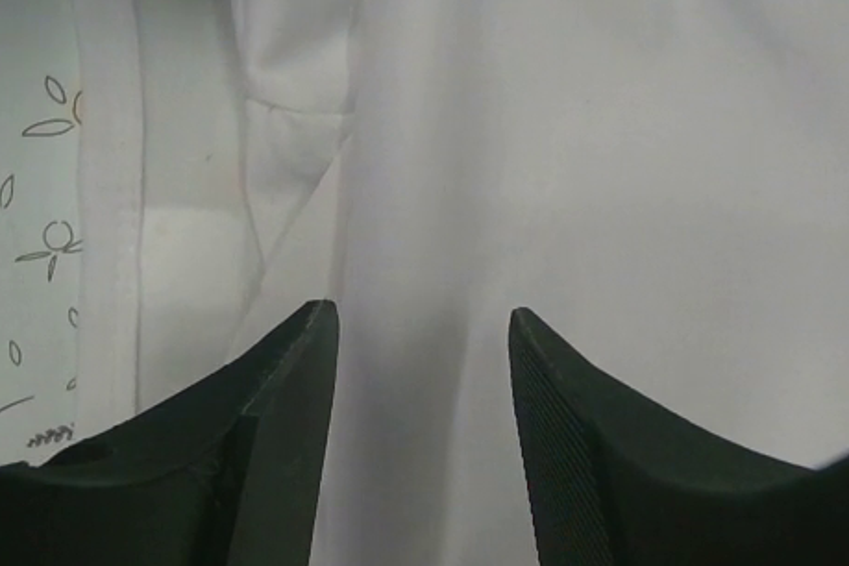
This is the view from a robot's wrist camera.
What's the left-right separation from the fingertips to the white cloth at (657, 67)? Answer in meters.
right: 0.060
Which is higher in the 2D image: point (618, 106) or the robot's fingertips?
point (618, 106)
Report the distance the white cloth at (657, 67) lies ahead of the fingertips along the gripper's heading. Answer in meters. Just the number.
0.068
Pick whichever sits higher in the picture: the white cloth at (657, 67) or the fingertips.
the white cloth at (657, 67)
